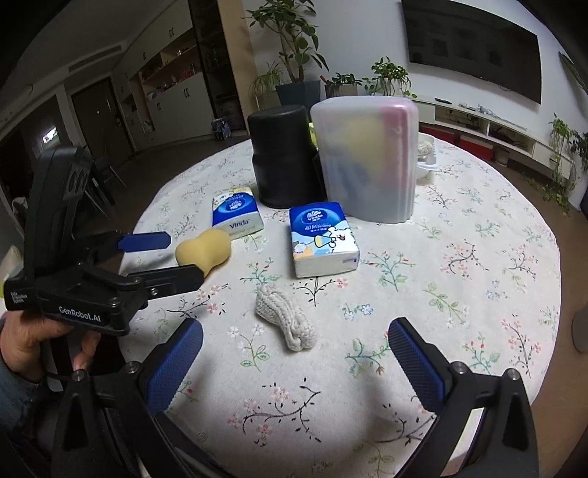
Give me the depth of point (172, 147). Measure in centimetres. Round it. Looks like 276 cm.
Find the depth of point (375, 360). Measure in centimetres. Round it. Somewhere near 13 cm.
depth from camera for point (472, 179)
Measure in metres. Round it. Its depth is about 0.26 m.
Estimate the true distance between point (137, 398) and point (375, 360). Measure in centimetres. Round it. Around 13 cm, point to point.
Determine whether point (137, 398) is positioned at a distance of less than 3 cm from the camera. no
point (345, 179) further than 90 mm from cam yes
